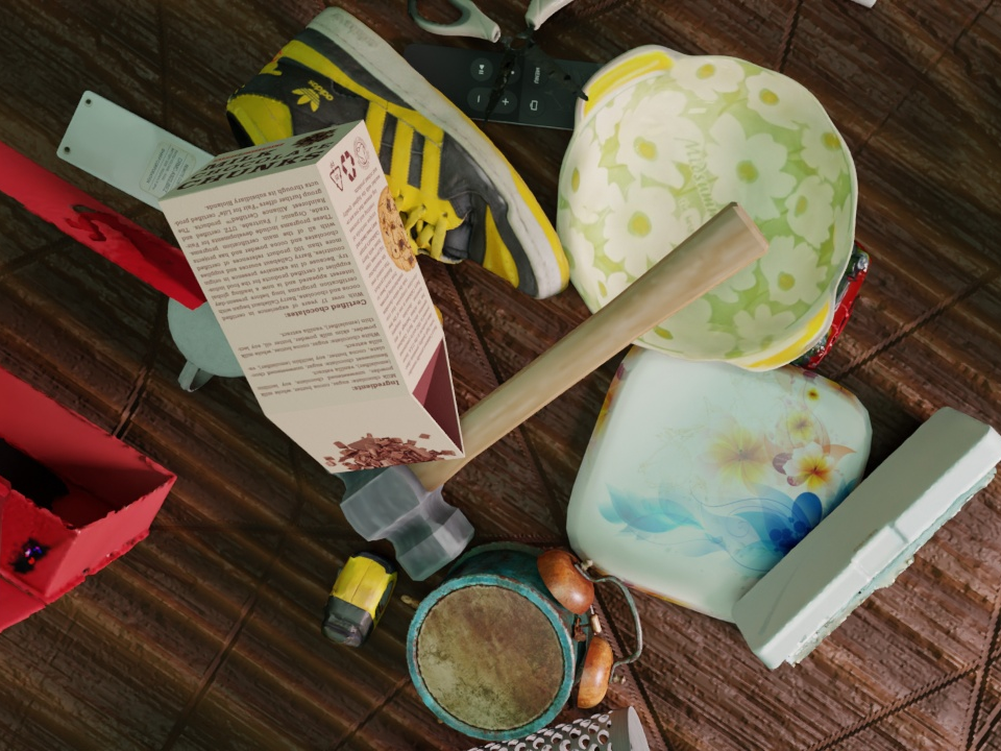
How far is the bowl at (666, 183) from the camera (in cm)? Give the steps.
Opposite edges: (707, 55), (707, 360)
True span: about 19.9 cm
Span in pixels = 360 - 55 = 305 px
Focal length: about 960 px
Depth = focal length * true span / span in pixels = 960 * 19.9 / 305 = 62.6 cm
